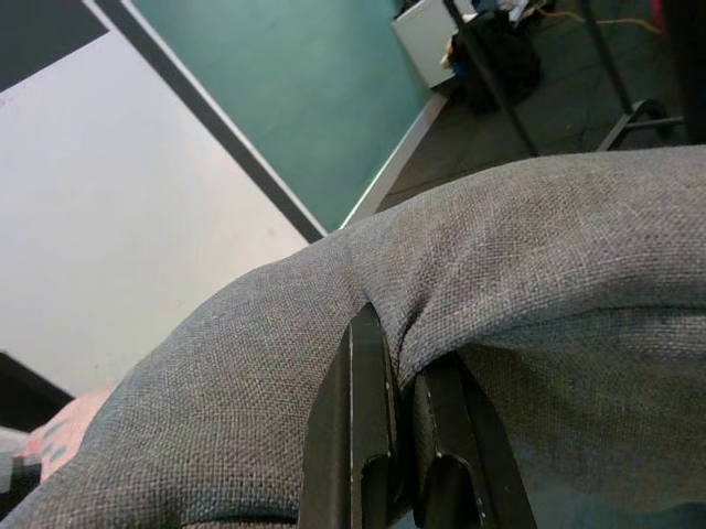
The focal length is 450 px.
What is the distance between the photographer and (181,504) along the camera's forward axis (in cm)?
7.5

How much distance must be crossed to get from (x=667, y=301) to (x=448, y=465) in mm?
45

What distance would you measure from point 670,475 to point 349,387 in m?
0.081

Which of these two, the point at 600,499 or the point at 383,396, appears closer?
the point at 383,396

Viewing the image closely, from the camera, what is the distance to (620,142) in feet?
3.094

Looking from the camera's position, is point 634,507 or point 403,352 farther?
point 634,507

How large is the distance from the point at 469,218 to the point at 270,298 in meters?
0.062

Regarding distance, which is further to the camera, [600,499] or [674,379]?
[600,499]

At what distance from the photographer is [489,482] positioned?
6.5 cm

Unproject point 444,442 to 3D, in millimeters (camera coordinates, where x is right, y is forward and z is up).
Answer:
(14, 68, -28)

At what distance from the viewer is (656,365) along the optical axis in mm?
83

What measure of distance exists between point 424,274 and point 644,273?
3.7cm

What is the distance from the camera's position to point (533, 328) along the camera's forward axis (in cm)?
8.2

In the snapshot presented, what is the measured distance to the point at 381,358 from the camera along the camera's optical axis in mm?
83

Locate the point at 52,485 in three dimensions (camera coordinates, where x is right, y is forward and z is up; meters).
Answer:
(-0.054, 0.080, -0.041)

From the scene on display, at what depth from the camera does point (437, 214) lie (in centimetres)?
10.3

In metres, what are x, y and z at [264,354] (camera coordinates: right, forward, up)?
(-0.021, 0.106, -0.023)

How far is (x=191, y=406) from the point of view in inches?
3.65

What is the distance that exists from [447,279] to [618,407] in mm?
49

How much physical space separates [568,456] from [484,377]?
0.102 ft

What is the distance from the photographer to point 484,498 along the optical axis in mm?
62
